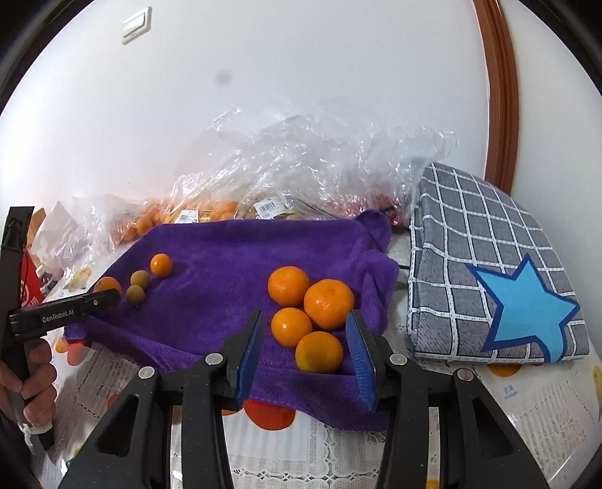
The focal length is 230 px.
The distance between the lens and the surface at x=286, y=283 is 0.21 metres.
The camera sees the surface at x=265, y=248 at a depth of 0.30 metres.
In terms of distance to the camera, between the surface at x=297, y=363 and the surface at x=424, y=236 the larger belongs to the surface at x=424, y=236.
Depth comparison of the surface at x=406, y=157 and the surface at x=259, y=99: the farther is the surface at x=259, y=99.
